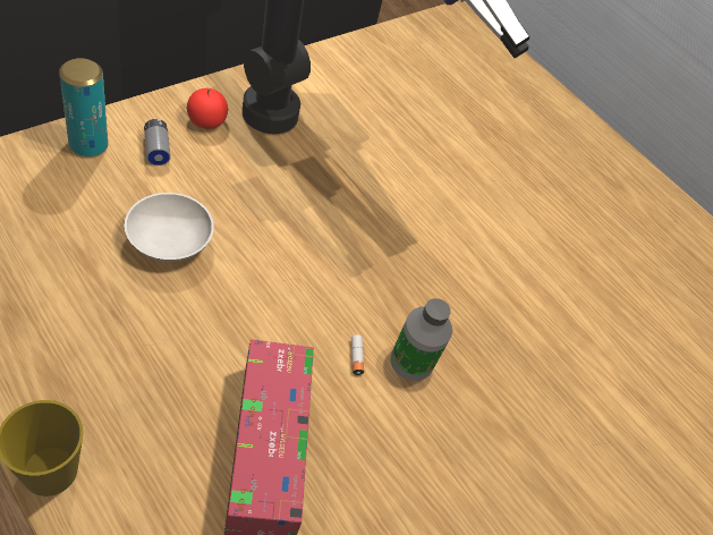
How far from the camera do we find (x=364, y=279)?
104.8cm

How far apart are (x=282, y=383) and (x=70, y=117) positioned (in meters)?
0.474

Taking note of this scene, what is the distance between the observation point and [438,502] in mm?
876

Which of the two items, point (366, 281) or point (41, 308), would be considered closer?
point (41, 308)

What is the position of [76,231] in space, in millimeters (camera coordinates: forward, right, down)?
(1002, -363, -46)

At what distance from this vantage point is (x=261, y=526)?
774 millimetres

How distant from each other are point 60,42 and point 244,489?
88.7 cm

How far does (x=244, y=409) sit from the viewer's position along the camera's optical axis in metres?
0.823

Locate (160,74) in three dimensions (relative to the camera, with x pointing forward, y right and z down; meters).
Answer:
(1.491, -0.377, -0.371)

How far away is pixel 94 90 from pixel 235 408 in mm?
448

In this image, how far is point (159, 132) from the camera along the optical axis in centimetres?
109.3

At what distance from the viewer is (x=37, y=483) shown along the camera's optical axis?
749mm

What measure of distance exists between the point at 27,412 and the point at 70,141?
0.438 meters

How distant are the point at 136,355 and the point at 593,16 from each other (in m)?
0.925

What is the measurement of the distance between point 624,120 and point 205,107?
27.96 inches

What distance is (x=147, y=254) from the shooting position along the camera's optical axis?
0.967 metres

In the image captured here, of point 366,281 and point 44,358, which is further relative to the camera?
point 366,281

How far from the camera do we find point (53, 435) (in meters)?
0.809

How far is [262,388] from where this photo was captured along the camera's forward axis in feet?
2.764

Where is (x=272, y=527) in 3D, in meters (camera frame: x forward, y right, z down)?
(0.775, -0.084, 0.261)
